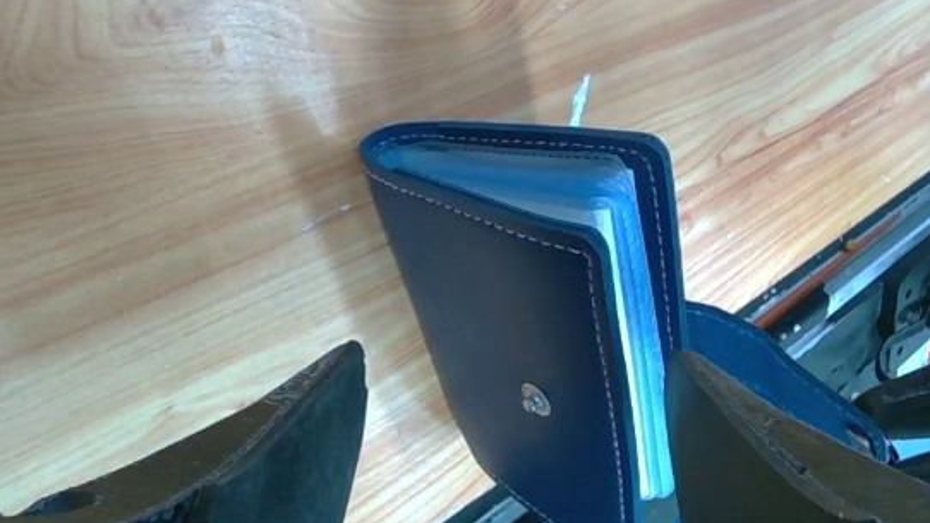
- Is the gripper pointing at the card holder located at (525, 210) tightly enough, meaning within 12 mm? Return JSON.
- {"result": false}
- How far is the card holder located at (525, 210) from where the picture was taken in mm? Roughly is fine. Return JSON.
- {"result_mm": 137}
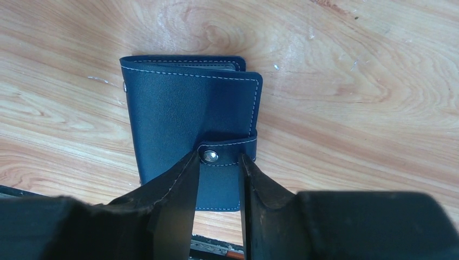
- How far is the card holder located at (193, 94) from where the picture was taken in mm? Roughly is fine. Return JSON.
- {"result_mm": 133}
